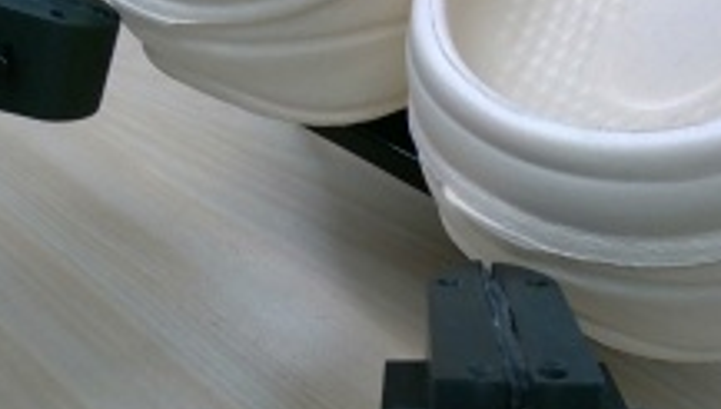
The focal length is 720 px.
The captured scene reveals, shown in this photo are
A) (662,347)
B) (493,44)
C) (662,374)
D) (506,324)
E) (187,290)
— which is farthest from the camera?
(187,290)

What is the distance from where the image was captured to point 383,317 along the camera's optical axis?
9.26 inches

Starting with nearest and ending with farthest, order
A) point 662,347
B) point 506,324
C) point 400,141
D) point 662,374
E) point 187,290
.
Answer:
point 506,324
point 662,347
point 662,374
point 187,290
point 400,141

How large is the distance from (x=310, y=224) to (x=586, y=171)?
0.613 ft

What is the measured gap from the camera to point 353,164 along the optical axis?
0.967 ft

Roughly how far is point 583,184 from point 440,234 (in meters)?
0.173

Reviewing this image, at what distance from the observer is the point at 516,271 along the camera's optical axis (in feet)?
0.335

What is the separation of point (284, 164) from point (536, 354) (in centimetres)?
22.6

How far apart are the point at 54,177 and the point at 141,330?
9.3 cm

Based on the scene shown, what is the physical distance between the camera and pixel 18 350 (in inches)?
9.18

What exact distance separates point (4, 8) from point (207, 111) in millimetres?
183

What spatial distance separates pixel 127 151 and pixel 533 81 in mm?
212

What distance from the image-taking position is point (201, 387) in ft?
0.718

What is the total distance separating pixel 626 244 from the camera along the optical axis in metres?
0.093

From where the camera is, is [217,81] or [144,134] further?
[144,134]

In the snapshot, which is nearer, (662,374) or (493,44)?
(493,44)

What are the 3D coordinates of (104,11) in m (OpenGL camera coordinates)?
(-0.051, 0.039, -0.156)

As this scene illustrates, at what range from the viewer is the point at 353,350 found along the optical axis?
0.226m

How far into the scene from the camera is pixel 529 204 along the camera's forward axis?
0.099 metres

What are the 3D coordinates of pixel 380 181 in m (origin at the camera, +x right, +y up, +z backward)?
(0.009, 0.009, -0.287)

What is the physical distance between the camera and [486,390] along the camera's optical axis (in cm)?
7.5

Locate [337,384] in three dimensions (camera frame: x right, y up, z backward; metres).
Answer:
(-0.007, -0.055, -0.217)

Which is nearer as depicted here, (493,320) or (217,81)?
(493,320)
